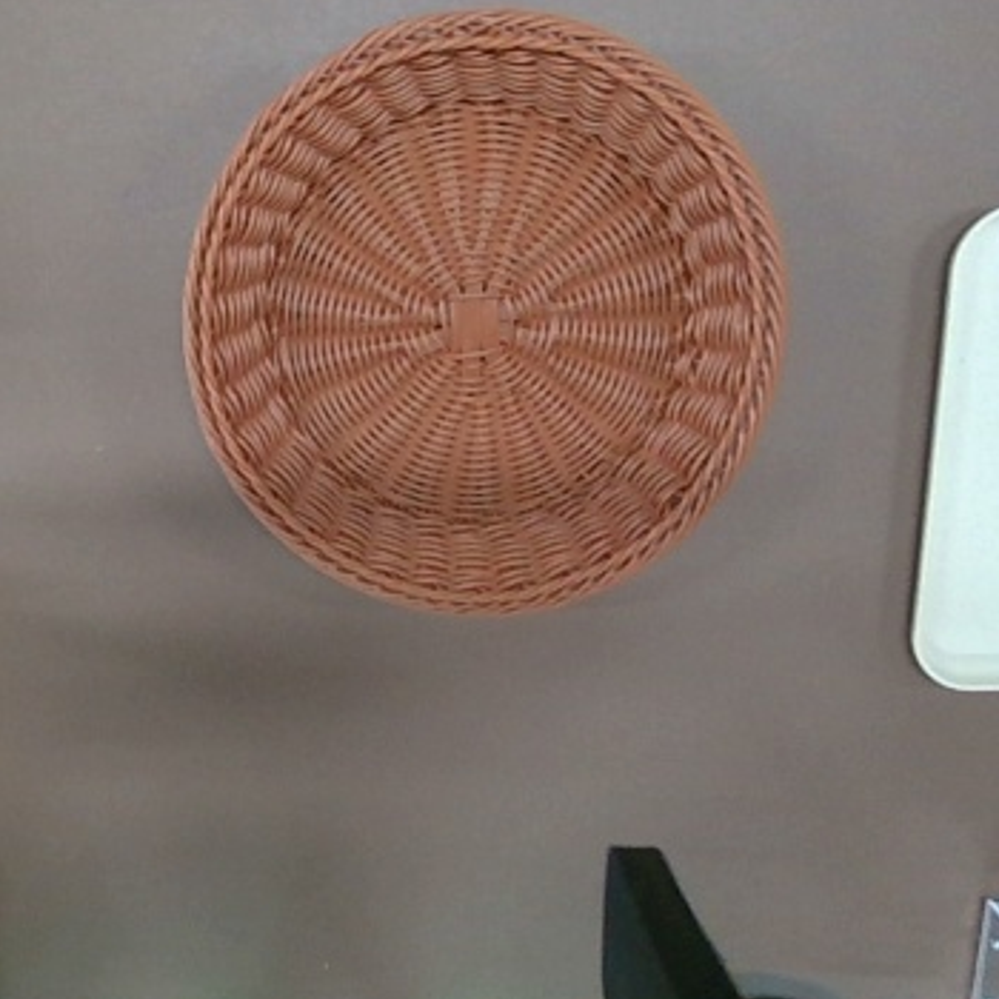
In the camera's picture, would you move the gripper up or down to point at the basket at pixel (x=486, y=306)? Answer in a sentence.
It has to go up to point at the basket at pixel (x=486, y=306).
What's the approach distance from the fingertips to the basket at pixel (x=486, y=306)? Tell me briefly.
Around 43.4 cm forward.
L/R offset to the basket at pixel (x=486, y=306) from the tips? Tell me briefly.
For the basket at pixel (x=486, y=306): 7.5 cm right.
